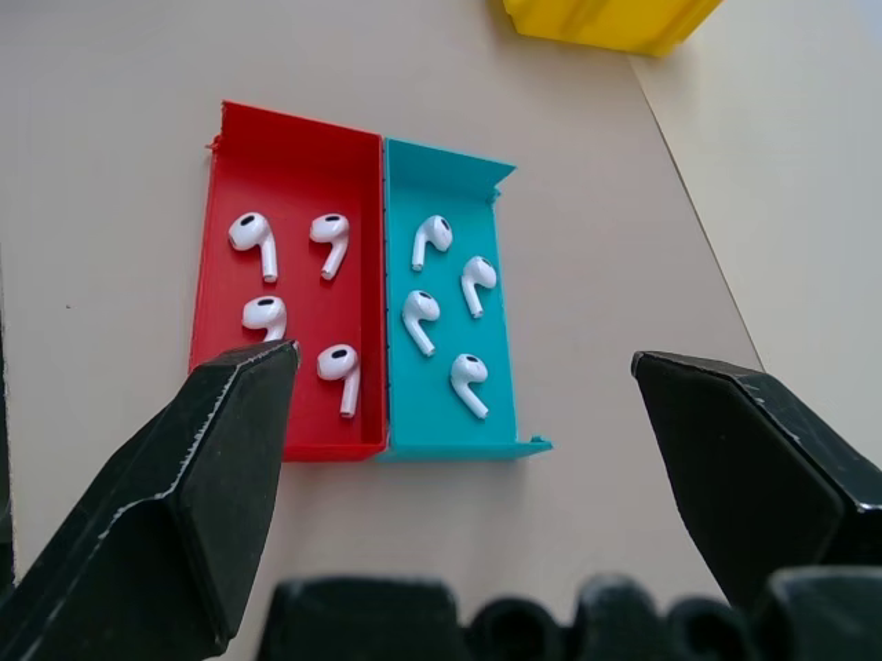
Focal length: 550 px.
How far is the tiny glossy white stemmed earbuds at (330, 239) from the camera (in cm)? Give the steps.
Physical size: about 3.2 cm
Endpoints: (330, 214), (330, 280)
Apparent size = 280 - 214 = 66 px
Depth = focal length * physical size / apparent size = 550 * 3.2 / 66 = 26.7 cm
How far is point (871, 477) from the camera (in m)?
0.060
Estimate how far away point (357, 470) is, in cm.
22.9
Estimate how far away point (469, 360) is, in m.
0.258
